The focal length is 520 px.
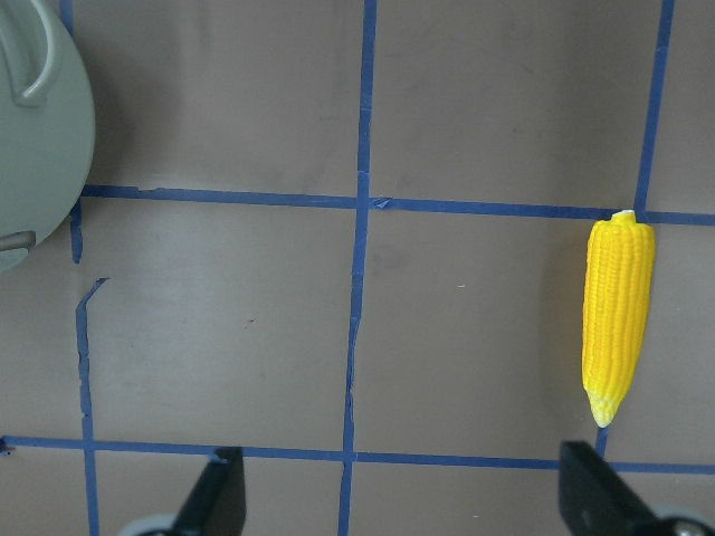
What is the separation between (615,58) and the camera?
1.370 ft

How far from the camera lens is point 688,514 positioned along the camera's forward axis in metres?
0.505

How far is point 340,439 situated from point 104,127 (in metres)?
0.344

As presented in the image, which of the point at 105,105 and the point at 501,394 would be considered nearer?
the point at 105,105

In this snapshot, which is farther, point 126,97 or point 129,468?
point 129,468

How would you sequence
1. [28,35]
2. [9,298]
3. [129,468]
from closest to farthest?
[28,35] → [9,298] → [129,468]

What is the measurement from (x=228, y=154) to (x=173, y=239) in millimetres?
88

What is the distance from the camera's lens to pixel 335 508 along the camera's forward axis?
502mm

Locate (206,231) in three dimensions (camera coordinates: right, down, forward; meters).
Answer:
(-0.136, -0.028, 0.446)

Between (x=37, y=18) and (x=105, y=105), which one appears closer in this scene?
(x=37, y=18)

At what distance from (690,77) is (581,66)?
92mm

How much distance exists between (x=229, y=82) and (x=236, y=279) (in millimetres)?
166

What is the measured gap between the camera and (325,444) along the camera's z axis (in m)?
0.488

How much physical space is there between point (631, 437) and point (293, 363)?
1.074ft

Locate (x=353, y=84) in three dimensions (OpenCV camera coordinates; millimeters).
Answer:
(-9, -147, 421)

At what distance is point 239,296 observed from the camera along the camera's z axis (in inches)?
18.03

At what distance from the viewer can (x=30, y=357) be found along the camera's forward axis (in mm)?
469

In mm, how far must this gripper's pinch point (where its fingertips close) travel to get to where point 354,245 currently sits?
300

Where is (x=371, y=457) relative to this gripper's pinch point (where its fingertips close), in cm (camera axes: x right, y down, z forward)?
(-0.4, 12.3, 33.1)

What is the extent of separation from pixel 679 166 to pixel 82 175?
0.485 metres

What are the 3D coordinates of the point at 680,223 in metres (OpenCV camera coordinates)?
(0.275, -0.035, 0.447)

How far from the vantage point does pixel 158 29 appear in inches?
16.20

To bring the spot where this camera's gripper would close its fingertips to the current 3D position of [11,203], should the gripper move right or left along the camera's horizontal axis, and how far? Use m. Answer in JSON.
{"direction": "left", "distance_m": 0.245}

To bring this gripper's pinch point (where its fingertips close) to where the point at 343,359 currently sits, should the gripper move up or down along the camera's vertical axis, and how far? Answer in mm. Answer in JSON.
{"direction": "down", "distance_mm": 26}

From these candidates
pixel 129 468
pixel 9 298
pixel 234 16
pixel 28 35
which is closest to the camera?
pixel 28 35

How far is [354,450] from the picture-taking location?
0.489 metres

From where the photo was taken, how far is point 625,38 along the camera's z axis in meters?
0.414
